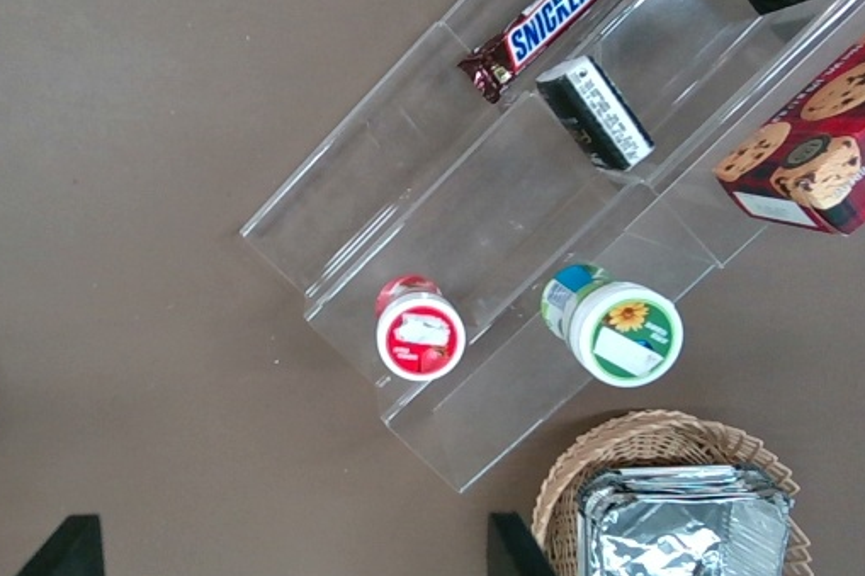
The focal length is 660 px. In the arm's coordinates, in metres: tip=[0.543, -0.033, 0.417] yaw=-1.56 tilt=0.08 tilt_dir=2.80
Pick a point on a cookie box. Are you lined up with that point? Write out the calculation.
Cookie box: at (801, 172)
Where the gripper would land: (343, 255)
Gap right in the picture ≈ 0.239 m
Gap up in the picture ≈ 0.072 m
Picture right, in the arm's axes = (cos(yaw), sin(yaw)) = (cos(-1.56), sin(-1.56)) = (0.011, -1.000)
Picture up, in the arm's axes = (-sin(yaw), cos(yaw)) = (1.000, 0.011)
Move = gap right * picture right + gap up * picture up = 0.239 * (0.011, -1.000) + 0.072 * (1.000, 0.011) = (0.075, -0.238) m
New position = tip + move = (0.543, -0.033) + (0.075, -0.238) = (0.618, -0.271) m
Length of the move = sqrt(0.075^2 + (-0.238)^2) = 0.250 m
Lined up (within 0.02 m)? 0.250 >= 0.02, so no
